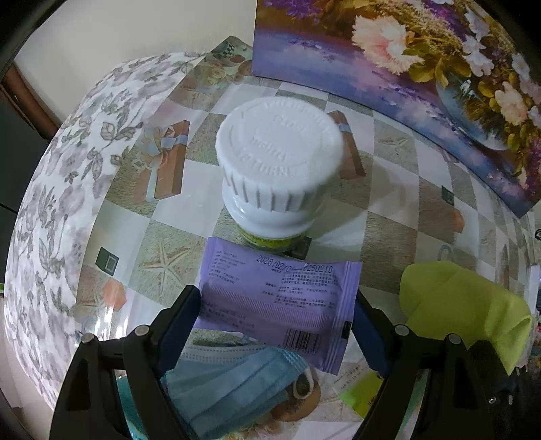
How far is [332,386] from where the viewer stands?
135mm

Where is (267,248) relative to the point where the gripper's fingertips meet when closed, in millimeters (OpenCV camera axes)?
(-1, -24, 4)

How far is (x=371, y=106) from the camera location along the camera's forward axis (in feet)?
0.685

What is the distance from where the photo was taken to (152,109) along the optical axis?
0.207 metres

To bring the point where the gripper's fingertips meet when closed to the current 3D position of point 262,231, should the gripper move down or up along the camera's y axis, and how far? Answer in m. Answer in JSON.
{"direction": "up", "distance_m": 0.036}

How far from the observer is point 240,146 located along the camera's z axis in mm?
70

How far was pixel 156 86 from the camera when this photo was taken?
0.221 m

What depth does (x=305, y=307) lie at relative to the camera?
0.100 meters

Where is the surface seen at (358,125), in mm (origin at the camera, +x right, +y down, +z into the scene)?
(104, -125, 202)

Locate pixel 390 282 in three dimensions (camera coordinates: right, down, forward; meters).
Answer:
(0.108, 0.044, 0.159)

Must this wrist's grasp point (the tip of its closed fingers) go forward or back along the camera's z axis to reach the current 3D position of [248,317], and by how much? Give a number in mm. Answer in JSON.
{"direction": "back", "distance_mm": 27}

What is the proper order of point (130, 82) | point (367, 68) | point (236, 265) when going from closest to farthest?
point (236, 265)
point (367, 68)
point (130, 82)

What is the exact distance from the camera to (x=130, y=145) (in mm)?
192

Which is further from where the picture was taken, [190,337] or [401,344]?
[190,337]

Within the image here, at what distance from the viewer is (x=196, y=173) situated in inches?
7.12

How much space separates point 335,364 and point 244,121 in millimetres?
121

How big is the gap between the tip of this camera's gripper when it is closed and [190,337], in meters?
0.083

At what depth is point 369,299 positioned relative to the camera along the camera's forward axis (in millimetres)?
156

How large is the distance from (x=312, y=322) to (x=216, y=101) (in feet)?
0.804

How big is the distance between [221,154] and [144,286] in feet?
0.476

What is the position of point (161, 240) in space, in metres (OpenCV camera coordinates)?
(-0.094, 0.006, 0.164)

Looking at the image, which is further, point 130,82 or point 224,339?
point 130,82

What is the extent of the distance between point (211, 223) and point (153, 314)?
0.313 ft

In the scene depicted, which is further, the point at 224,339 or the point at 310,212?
the point at 224,339

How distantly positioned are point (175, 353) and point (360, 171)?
8.15 inches

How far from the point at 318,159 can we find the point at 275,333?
3.30 inches

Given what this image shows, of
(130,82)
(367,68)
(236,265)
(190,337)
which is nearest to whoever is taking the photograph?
(236,265)
